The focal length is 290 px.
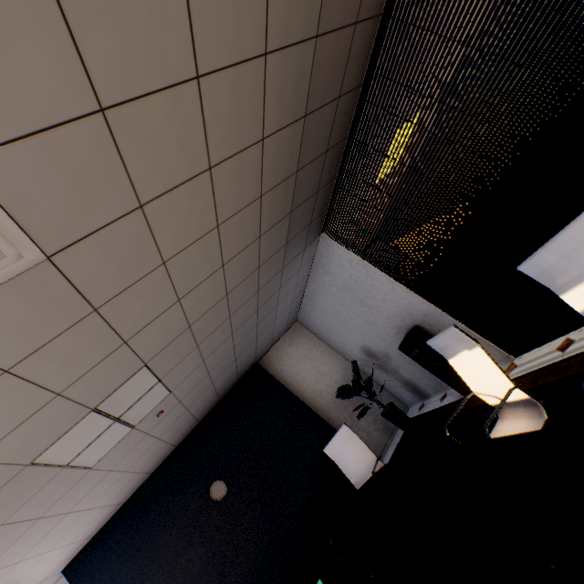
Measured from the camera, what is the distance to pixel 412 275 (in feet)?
12.6

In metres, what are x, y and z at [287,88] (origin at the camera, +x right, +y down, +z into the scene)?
(-0.03, -1.38, 1.98)

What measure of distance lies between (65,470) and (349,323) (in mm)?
4358

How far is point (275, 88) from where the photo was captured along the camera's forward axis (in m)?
1.88

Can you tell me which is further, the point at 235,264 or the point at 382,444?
the point at 382,444

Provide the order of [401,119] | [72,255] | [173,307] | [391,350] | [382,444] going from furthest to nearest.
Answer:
[382,444]
[391,350]
[401,119]
[173,307]
[72,255]

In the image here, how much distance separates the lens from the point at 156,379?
2.96m

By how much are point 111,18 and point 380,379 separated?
20.6 feet

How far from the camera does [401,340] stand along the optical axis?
4547 millimetres

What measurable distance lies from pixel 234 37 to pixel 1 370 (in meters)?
2.07

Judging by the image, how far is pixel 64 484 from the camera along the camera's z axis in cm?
273

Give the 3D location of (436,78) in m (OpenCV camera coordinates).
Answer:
(1.19, -1.75, 2.40)

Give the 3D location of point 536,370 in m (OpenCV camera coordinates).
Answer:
(2.57, 0.83, 3.08)

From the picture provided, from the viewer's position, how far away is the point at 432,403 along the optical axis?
5078mm

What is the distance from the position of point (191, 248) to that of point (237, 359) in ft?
10.1

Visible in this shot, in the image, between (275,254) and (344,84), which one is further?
(275,254)

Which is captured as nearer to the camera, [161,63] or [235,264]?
[161,63]

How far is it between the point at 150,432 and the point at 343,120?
4.24 meters

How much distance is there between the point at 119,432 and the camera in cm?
300

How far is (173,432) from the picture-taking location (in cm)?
445

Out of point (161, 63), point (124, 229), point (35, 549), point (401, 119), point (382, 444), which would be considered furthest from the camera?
point (382, 444)

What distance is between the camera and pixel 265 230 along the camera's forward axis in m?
2.93

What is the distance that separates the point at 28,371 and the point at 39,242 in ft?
2.80
